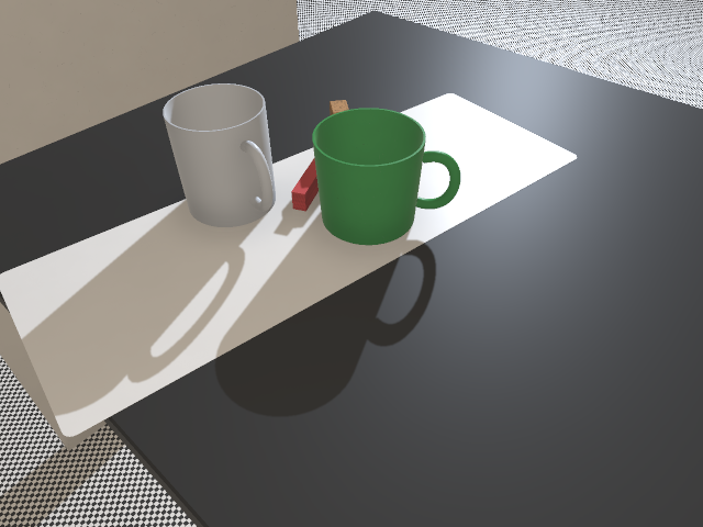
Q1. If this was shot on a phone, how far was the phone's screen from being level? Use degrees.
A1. 47°

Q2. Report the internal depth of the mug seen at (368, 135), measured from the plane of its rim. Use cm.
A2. 8 centimeters

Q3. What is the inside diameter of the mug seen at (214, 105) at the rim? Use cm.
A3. 9 centimeters

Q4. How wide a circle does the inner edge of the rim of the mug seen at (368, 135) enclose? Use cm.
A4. 10 centimeters

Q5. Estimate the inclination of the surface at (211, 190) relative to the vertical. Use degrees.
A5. 1°

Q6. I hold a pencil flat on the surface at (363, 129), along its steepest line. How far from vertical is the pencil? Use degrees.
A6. 3°

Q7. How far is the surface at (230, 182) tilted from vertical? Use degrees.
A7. 1°

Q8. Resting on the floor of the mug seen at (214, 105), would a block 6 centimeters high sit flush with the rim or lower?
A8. Yep

